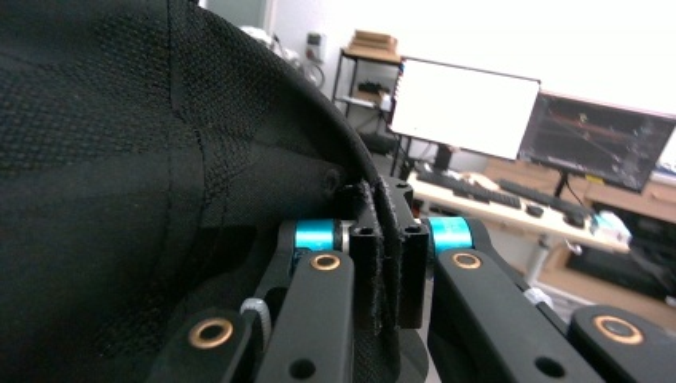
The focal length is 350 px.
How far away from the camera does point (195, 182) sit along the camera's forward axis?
0.082 metres

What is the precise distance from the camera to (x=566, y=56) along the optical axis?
2359 mm

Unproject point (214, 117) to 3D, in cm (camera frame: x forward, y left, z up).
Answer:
(8.6, 3.1, 1.9)

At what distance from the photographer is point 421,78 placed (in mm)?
1502

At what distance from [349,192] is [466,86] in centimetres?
152.0

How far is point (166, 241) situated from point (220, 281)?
1.9 cm

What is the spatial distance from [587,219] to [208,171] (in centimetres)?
166.4

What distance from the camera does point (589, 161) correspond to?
1464 mm

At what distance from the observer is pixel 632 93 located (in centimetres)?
223.1

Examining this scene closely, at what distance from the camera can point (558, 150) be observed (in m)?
1.496

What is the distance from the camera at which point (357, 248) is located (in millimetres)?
86

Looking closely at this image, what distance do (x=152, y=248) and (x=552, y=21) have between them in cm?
299.7

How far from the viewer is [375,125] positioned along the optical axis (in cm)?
299.5

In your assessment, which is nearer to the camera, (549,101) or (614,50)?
(549,101)

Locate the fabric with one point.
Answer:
(386, 240)

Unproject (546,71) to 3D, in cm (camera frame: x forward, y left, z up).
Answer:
(243.1, -148.3, 86.0)

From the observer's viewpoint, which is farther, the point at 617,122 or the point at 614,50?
the point at 614,50

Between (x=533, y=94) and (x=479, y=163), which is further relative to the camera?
(x=479, y=163)
